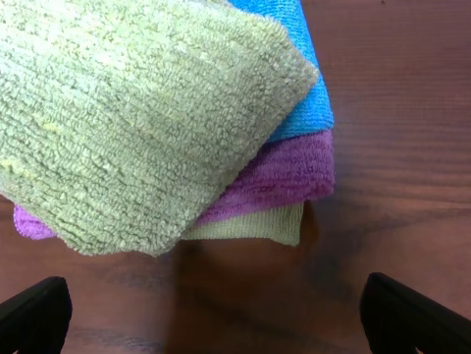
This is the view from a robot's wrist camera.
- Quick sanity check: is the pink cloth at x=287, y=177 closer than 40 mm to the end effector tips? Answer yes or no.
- No
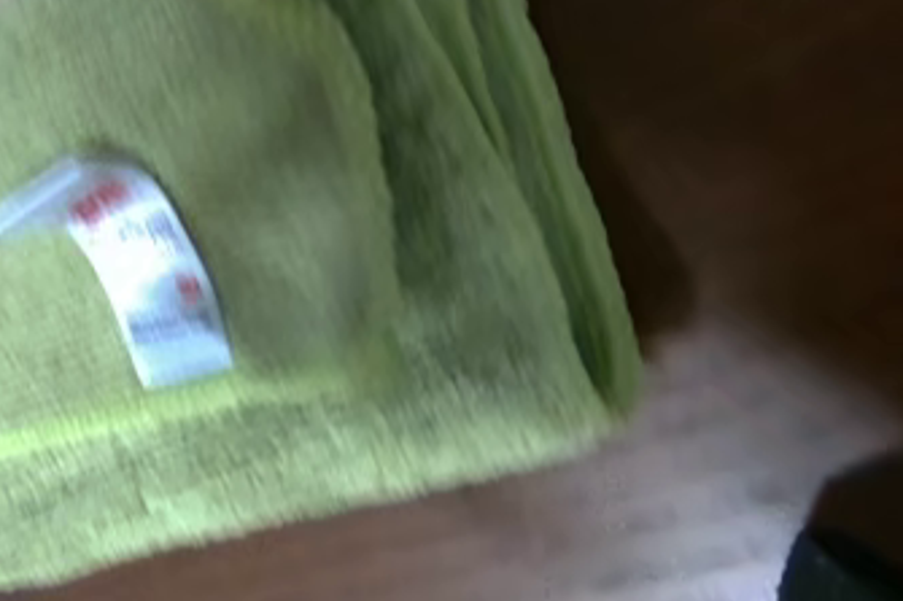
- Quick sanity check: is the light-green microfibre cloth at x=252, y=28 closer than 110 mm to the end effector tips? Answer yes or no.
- Yes
